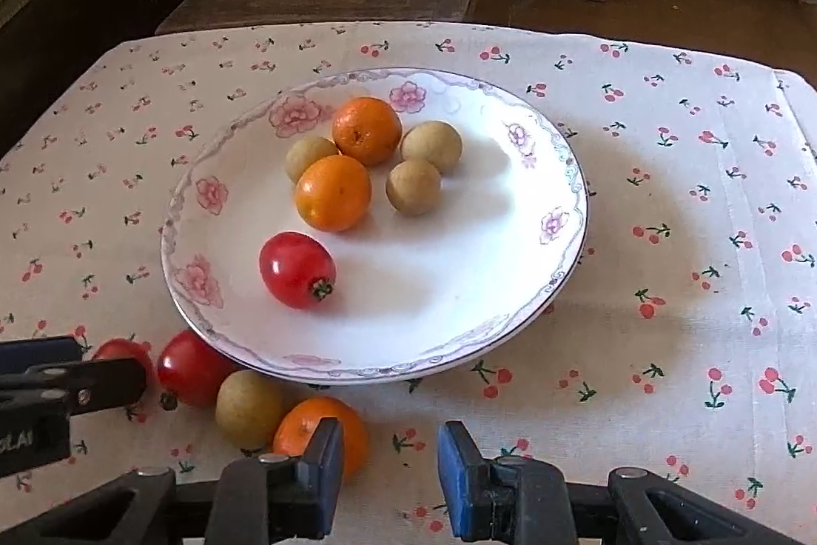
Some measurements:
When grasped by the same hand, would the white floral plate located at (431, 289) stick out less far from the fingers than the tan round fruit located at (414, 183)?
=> No.
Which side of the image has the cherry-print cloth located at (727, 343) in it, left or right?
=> Right.
